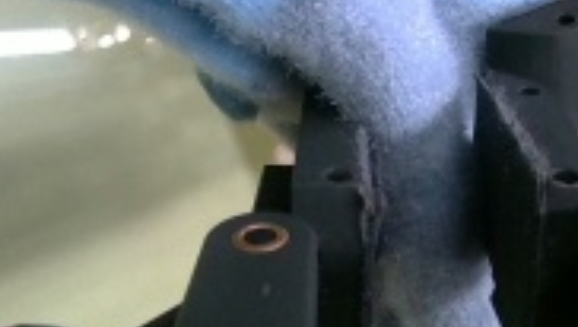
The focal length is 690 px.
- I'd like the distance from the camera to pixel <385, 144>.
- around 3 in
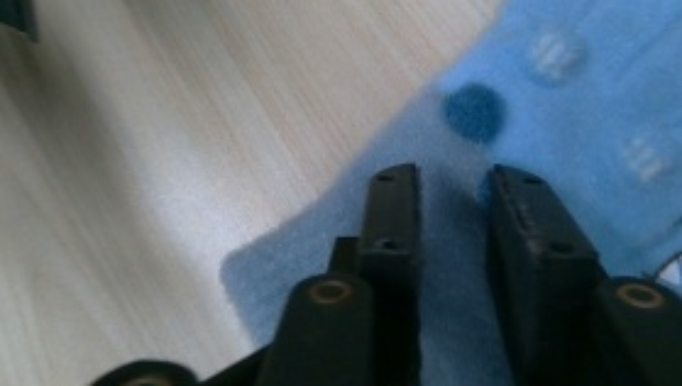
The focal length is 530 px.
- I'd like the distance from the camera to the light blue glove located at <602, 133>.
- around 4 in
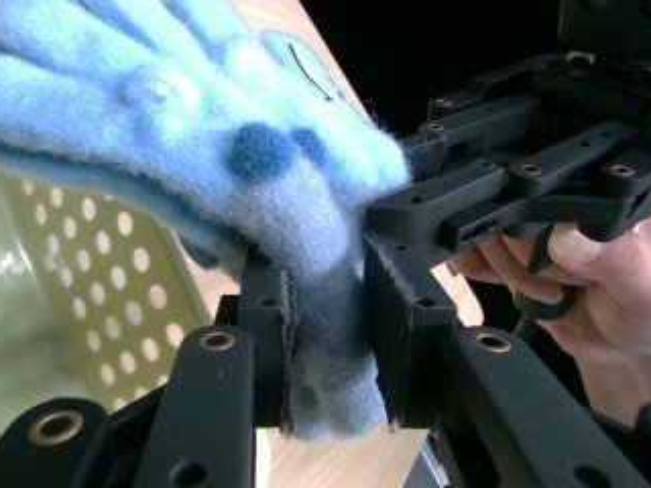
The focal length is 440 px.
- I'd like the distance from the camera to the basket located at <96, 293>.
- around 7 in
